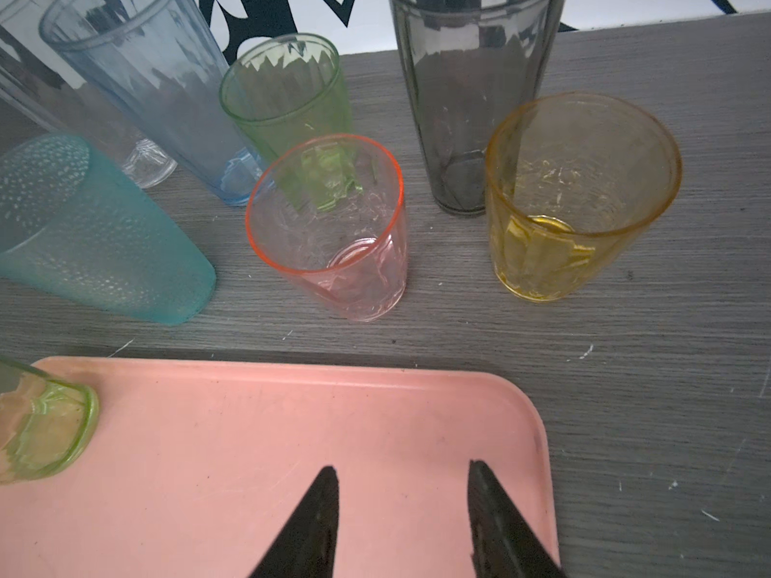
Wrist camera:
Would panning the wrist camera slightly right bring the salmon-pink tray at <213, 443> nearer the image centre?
No.
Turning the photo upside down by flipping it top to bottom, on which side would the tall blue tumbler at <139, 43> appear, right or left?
Left.
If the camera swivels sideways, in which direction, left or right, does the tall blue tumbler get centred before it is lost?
Left.
